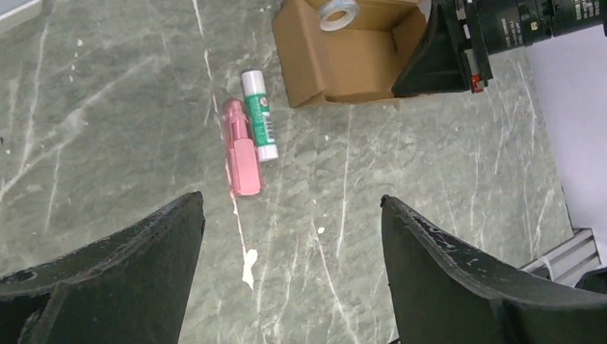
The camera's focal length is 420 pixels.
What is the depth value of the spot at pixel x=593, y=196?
723 millimeters
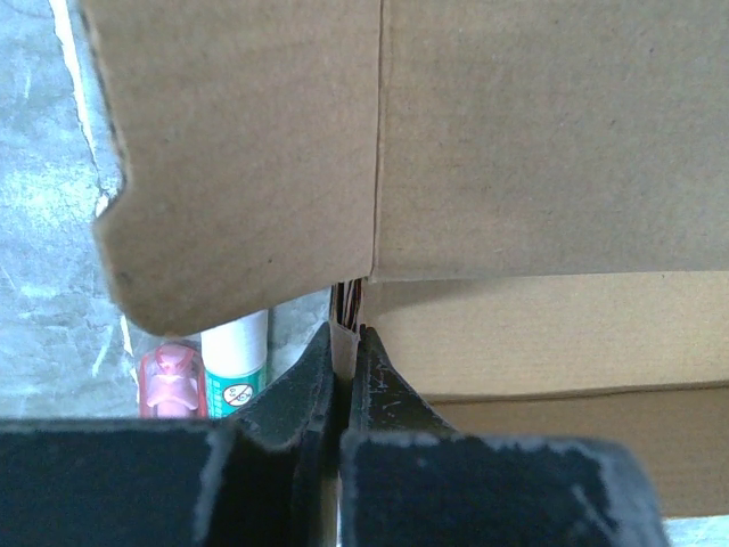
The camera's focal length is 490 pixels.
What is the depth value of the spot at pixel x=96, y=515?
31 millimeters
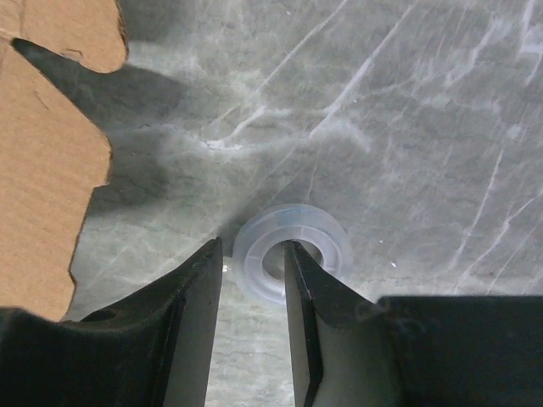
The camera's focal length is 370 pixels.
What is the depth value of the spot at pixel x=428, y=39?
122 millimeters
